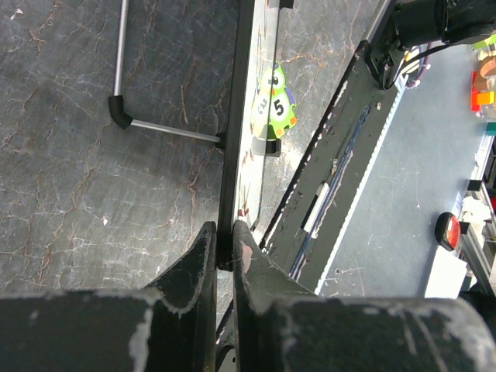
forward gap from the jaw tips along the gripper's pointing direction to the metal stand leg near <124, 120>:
126 mm.
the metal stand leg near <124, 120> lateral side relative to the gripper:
Left.
